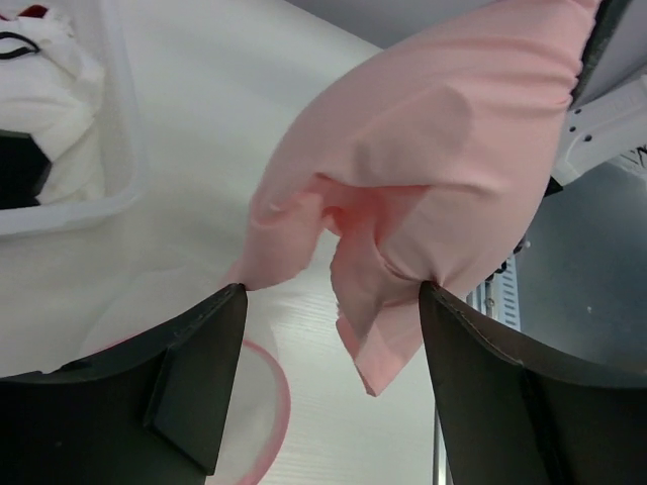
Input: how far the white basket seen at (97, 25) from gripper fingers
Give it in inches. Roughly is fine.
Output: Approximately 14in.
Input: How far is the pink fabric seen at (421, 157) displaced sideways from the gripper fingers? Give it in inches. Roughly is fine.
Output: Approximately 1in to the right.
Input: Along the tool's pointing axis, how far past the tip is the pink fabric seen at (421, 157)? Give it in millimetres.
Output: 15mm forward.
